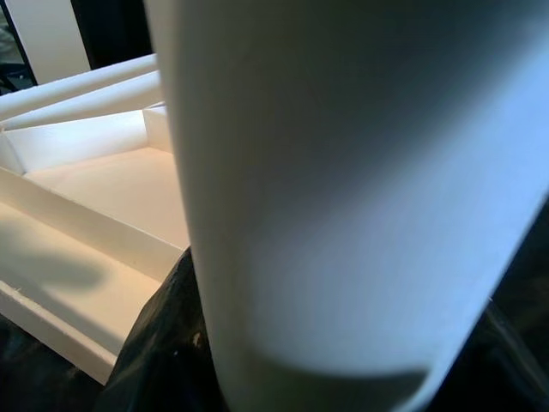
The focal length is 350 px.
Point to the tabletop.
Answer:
[104, 197]

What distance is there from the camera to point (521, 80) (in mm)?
42

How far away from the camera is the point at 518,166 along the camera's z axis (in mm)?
48

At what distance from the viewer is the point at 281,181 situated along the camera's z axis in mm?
48

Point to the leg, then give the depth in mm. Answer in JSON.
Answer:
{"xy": [343, 190], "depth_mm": 47}

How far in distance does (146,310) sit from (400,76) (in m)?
0.06

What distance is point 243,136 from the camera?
4.7cm

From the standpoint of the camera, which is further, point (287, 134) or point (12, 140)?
point (12, 140)

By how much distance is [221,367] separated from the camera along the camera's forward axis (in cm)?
6.2

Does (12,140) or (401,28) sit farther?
(12,140)

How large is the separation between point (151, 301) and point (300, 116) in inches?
1.86

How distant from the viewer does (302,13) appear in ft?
0.13

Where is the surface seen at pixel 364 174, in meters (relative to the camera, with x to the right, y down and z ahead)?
(0.012, -0.003, 0.047)

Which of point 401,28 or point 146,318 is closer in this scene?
point 401,28

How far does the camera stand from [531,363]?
5.7 centimetres

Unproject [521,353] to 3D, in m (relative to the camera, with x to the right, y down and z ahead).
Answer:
(0.041, 0.026, 0.057)

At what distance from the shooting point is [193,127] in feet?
0.16
